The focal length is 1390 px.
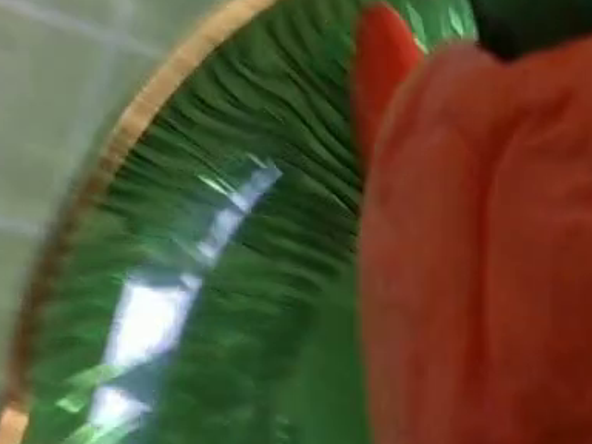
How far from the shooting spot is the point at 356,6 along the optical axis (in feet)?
0.839

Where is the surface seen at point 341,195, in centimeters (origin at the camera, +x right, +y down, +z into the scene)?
(0.8, -0.5, 26.4)

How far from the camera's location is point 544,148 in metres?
0.104

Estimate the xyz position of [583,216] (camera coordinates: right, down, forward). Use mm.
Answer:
(21, 0, 100)

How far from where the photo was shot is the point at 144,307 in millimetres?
249

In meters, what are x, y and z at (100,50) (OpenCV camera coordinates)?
(-0.036, -0.032, 0.275)

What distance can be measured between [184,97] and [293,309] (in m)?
0.046

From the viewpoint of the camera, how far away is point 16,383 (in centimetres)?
25.8

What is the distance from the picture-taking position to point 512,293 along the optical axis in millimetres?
102

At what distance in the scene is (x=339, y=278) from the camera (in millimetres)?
270

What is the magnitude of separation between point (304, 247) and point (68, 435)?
0.053m

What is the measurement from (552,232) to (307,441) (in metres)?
0.176

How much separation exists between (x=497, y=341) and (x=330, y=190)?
0.529 feet

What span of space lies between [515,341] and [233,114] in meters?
0.152

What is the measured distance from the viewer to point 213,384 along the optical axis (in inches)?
10.22

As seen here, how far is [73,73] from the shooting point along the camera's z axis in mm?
272

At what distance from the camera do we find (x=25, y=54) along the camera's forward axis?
268 millimetres
